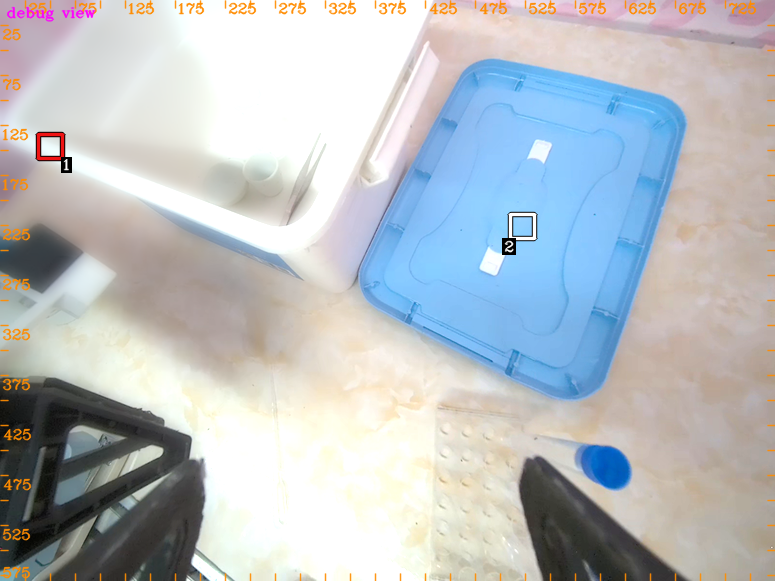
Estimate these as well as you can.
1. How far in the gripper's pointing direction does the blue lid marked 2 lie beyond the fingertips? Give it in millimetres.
275
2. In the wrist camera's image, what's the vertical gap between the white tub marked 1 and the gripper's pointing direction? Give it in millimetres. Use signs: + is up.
68
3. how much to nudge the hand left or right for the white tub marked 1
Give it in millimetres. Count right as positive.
-245
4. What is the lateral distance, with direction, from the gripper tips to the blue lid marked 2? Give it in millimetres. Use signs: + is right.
175
